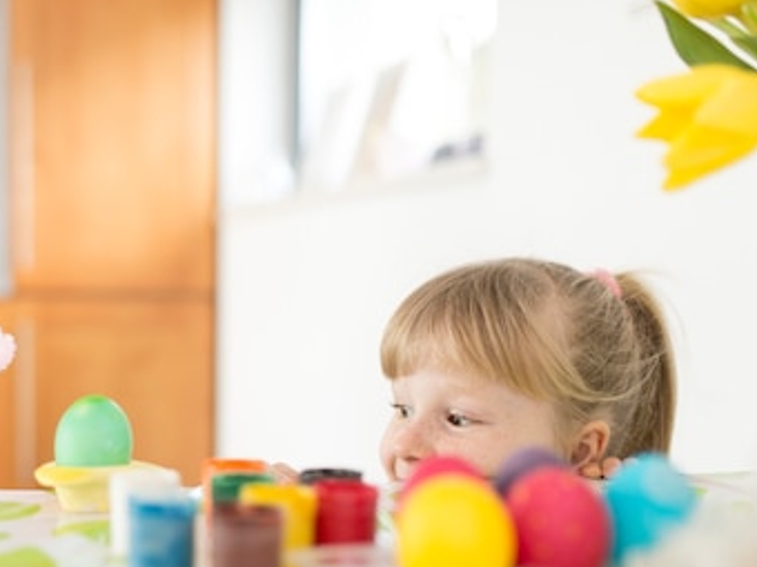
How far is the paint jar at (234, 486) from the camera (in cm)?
77.6
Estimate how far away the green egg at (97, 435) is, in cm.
90.1
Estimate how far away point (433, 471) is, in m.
0.73
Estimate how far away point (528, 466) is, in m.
0.72
